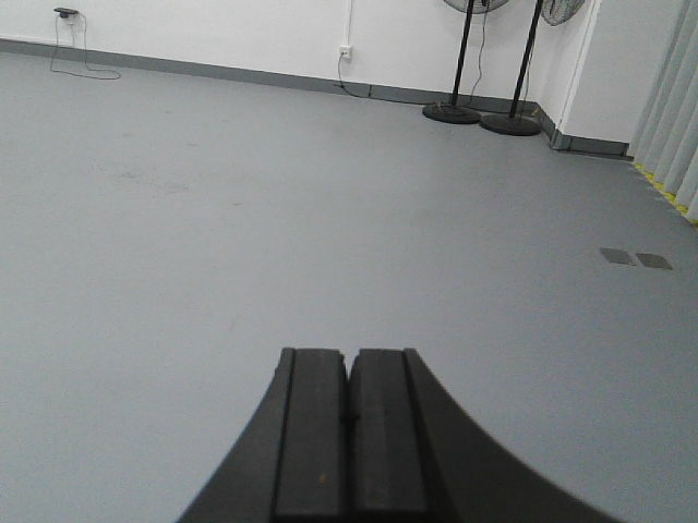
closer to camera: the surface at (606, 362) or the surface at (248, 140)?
It looks like the surface at (606, 362) is nearer.
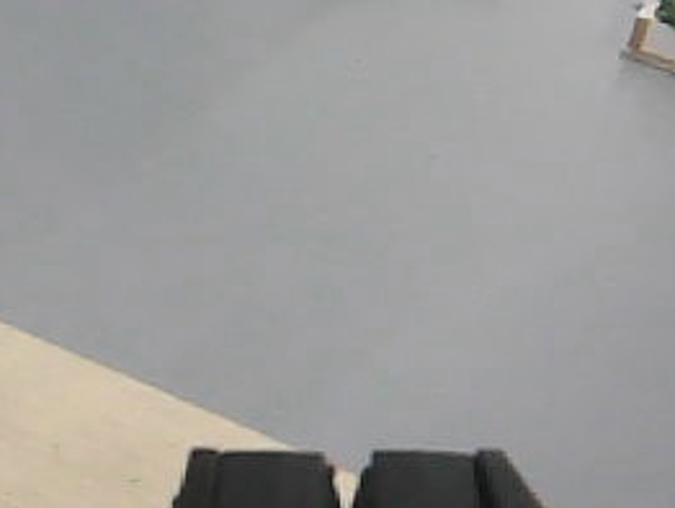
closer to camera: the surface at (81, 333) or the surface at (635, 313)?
It looks like the surface at (81, 333) is nearer.
